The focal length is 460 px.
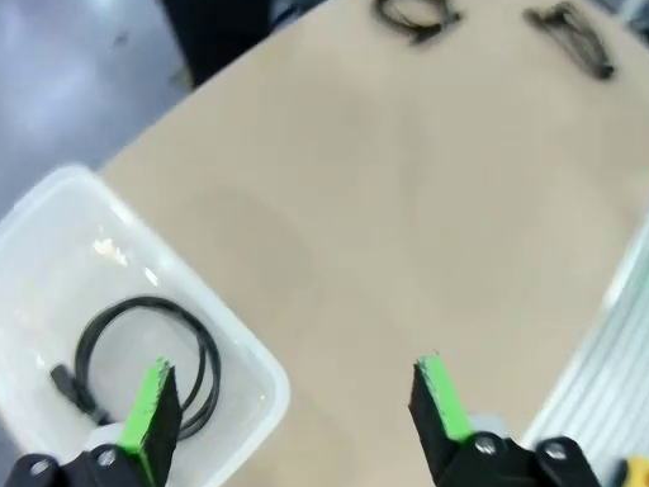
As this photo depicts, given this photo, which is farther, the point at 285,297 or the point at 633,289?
the point at 633,289

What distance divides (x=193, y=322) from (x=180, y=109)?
0.979ft

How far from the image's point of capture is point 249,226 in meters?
0.522

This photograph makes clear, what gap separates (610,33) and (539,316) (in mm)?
624

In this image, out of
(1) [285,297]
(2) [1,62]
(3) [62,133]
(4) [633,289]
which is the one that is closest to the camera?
(1) [285,297]

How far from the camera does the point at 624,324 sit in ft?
2.149

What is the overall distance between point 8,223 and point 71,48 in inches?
72.25

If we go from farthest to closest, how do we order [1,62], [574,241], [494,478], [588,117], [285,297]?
[1,62] → [588,117] → [574,241] → [285,297] → [494,478]

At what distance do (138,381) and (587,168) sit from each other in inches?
25.37

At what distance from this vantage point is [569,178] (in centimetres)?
57.5

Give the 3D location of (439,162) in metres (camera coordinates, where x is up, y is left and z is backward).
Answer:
(0.102, -0.146, -0.568)

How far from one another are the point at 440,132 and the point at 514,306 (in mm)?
242

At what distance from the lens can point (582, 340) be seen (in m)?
0.491

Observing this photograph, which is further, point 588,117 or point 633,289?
point 633,289

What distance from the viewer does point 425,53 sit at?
638 millimetres

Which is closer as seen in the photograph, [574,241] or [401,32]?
[574,241]

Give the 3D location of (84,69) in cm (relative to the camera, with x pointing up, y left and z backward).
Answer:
(77.3, 103.6, -172.2)

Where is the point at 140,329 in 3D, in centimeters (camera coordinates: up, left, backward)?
(-9.2, 19.9, -46.6)

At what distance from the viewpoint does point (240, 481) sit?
41.7 cm

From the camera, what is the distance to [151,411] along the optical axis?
0.113 meters

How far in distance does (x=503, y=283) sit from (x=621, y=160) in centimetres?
31.2

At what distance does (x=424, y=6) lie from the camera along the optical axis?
68.0cm

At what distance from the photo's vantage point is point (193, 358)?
18.01 inches
